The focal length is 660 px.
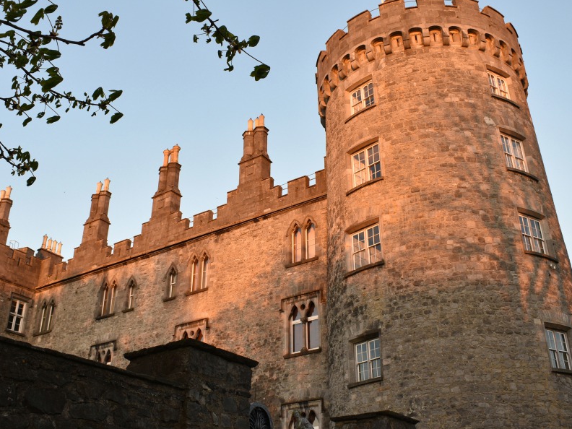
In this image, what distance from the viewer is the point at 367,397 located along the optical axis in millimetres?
16010

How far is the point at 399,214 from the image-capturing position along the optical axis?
1728 cm

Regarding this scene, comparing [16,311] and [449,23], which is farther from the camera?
[16,311]

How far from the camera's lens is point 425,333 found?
616 inches

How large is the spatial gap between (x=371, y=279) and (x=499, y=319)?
3.23m

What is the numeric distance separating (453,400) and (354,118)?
8742 mm

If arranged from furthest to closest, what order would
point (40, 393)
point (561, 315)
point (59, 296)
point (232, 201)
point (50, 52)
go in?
point (59, 296)
point (232, 201)
point (561, 315)
point (50, 52)
point (40, 393)

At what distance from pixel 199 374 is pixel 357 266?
11927mm

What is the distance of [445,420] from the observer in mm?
14641

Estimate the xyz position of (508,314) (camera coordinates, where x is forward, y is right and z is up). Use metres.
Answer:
(15.61, 5.14, -2.31)

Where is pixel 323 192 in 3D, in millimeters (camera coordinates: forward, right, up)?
(20959, 1193, 699)

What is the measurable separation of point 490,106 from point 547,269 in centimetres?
491

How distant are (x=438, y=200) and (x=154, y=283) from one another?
11791 mm

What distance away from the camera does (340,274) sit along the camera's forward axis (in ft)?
59.5

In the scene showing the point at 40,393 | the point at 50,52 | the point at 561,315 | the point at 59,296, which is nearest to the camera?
the point at 40,393

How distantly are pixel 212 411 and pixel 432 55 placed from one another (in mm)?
15409

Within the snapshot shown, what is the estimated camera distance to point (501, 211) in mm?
17043

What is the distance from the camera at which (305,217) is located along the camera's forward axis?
21.1 m

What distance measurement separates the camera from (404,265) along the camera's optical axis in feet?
54.4

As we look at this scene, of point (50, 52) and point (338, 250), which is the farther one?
point (338, 250)

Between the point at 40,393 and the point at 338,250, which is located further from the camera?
the point at 338,250

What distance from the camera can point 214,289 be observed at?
73.0ft

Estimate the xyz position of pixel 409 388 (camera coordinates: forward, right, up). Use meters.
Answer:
(15.34, 2.82, -3.96)
